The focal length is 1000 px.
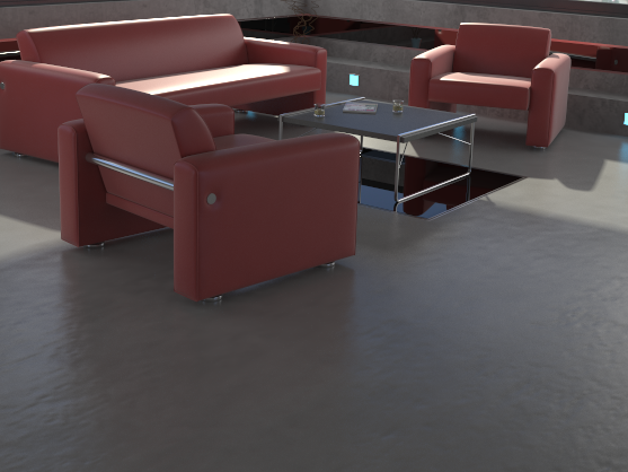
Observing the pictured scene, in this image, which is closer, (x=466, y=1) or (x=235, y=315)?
(x=235, y=315)

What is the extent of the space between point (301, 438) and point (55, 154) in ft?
13.1

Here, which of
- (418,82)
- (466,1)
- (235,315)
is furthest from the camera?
(466,1)

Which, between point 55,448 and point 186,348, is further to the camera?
point 186,348

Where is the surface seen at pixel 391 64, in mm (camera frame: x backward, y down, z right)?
(-10193, -1760, 802)

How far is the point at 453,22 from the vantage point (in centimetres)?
971

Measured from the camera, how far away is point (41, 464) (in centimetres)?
323

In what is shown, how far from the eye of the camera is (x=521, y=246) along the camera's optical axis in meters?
5.50

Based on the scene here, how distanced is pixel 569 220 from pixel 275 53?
11.4 feet

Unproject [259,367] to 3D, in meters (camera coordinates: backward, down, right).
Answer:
(-3.95, 0.51, -0.21)

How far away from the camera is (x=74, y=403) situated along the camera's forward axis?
143 inches

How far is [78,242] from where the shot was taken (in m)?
5.14

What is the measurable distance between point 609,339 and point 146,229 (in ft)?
8.15

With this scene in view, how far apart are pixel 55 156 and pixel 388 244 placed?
8.54 ft

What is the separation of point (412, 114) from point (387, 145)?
102 centimetres

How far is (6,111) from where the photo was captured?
7.02m

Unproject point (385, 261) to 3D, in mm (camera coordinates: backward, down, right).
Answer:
(-5200, 130, 369)

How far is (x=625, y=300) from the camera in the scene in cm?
475

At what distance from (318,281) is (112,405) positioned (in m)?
1.51

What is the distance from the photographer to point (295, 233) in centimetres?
478

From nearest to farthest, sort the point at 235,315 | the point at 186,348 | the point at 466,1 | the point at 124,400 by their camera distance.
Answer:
the point at 124,400 < the point at 186,348 < the point at 235,315 < the point at 466,1

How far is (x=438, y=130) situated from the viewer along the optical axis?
6483 millimetres

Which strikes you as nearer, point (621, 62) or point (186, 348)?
point (186, 348)
